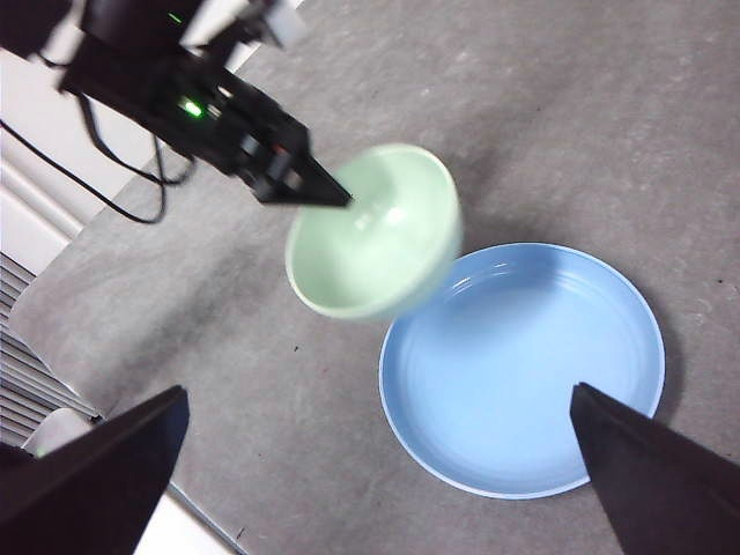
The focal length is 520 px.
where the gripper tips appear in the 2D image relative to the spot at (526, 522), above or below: above
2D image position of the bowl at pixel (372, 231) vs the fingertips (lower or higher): higher
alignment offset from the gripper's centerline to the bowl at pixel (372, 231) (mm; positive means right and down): [-6, 53]
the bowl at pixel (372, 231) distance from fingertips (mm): 327
